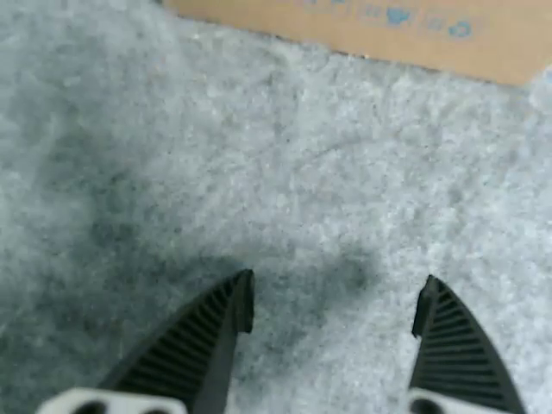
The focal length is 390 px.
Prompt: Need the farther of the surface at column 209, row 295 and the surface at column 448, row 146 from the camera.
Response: the surface at column 448, row 146

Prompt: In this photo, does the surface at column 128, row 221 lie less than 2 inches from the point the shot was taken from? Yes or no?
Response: no

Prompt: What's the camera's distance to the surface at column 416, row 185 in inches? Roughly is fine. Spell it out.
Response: six inches

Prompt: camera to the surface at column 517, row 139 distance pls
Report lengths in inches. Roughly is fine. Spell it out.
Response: six inches

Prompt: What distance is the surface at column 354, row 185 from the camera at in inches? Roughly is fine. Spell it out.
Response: six inches

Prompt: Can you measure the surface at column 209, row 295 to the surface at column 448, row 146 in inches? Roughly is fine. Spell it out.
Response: four inches

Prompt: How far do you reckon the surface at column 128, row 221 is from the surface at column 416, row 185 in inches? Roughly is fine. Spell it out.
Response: four inches

